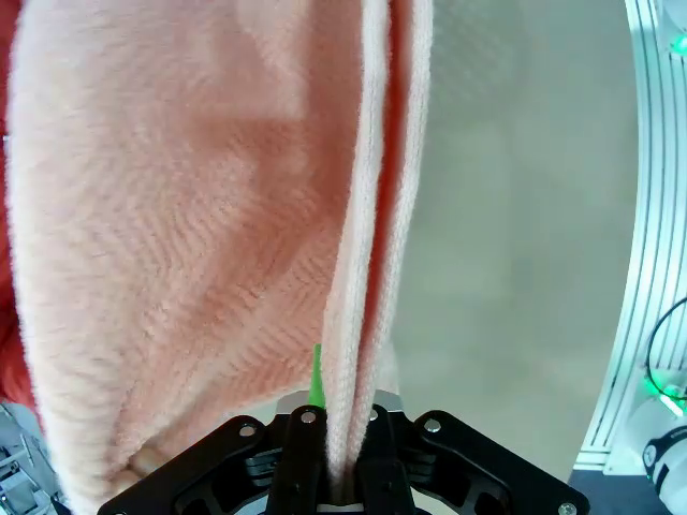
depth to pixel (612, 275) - 442mm
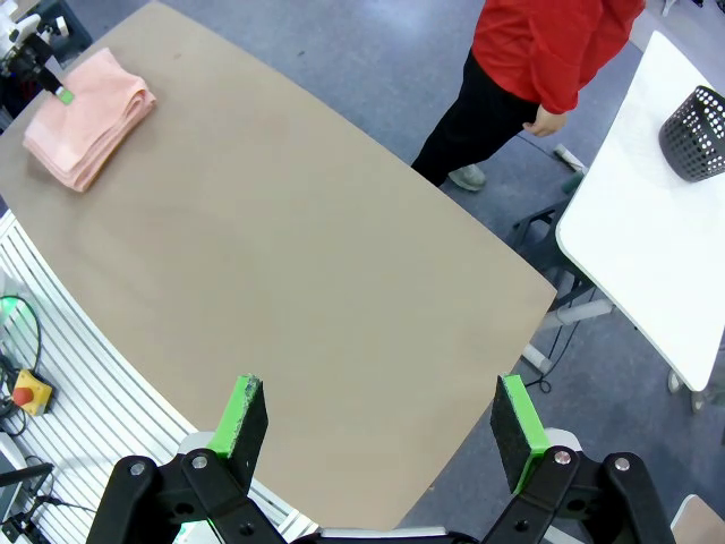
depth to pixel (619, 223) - 807mm
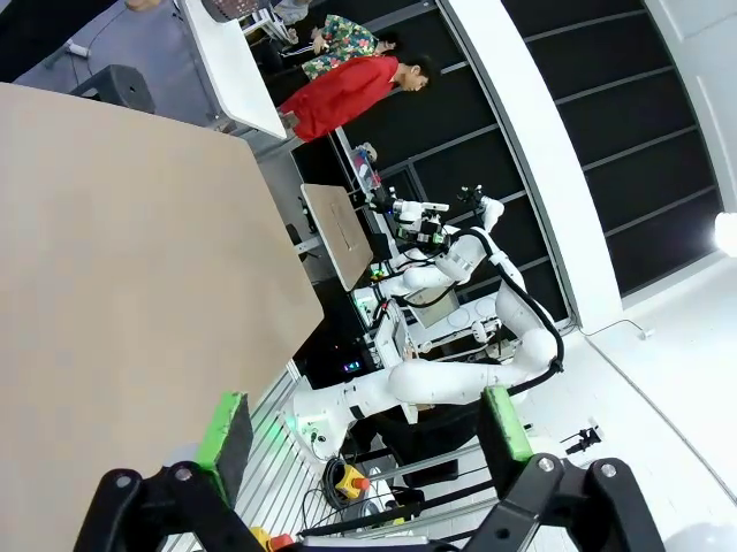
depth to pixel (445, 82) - 4228mm
